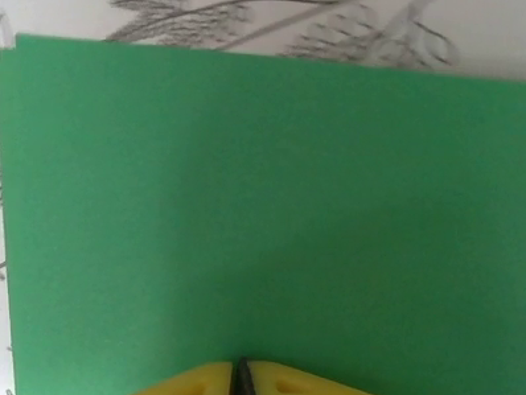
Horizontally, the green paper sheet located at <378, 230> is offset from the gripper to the right.
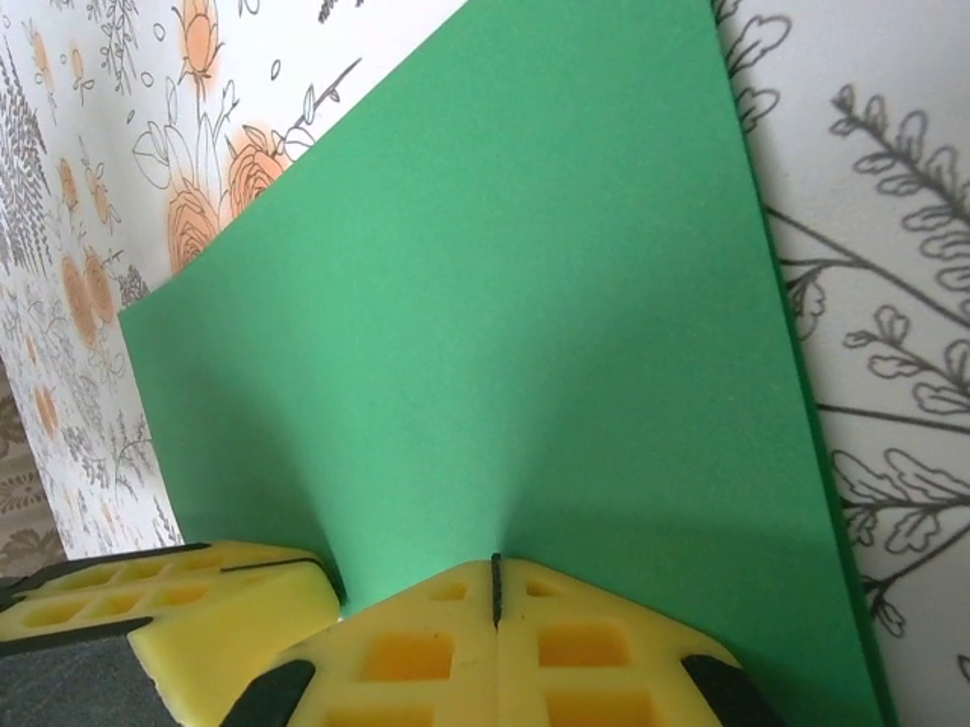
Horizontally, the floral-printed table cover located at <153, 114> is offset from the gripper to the left.
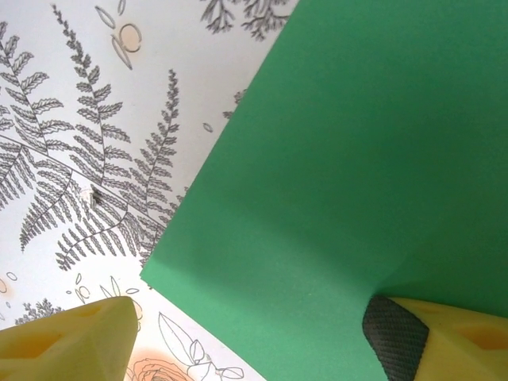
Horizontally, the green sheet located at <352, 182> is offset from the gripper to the right.
